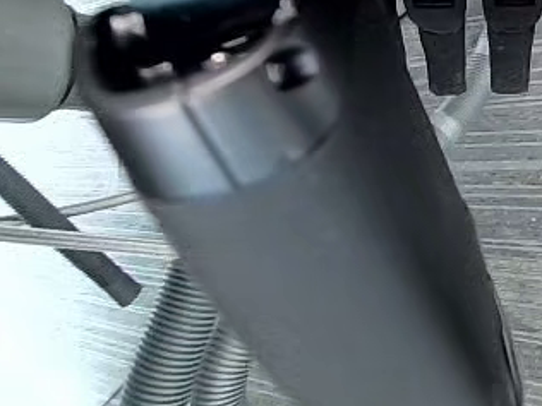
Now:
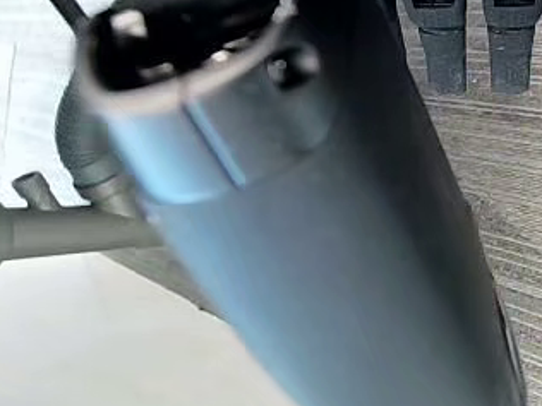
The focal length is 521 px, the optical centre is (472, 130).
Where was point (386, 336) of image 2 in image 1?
on the gripper
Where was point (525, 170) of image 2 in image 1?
out of view
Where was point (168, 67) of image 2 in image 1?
on the gripper
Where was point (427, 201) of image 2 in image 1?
on the gripper
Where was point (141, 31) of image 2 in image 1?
on the gripper
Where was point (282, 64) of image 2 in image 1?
on the gripper
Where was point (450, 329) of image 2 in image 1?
on the gripper
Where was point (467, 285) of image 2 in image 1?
on the gripper
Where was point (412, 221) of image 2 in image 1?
on the gripper
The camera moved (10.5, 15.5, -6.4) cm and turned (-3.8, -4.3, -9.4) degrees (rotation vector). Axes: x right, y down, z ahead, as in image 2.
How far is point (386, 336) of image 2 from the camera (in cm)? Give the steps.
Same point in image 1: it moves with the camera, so can't triangulate
Depth ≈ 6.1 cm
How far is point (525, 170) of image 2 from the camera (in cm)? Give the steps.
Same point in image 1: out of view, so can't triangulate
Depth ≈ 69.4 cm
